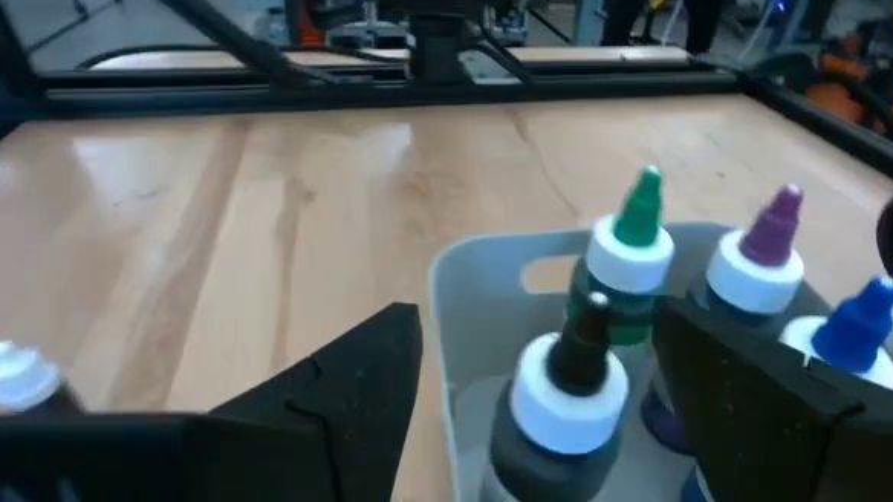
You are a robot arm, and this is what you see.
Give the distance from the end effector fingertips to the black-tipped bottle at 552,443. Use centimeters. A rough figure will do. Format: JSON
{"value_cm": 3}
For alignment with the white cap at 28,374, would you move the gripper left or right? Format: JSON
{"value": "left"}
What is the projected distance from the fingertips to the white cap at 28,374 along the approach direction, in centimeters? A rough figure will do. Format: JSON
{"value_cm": 6}
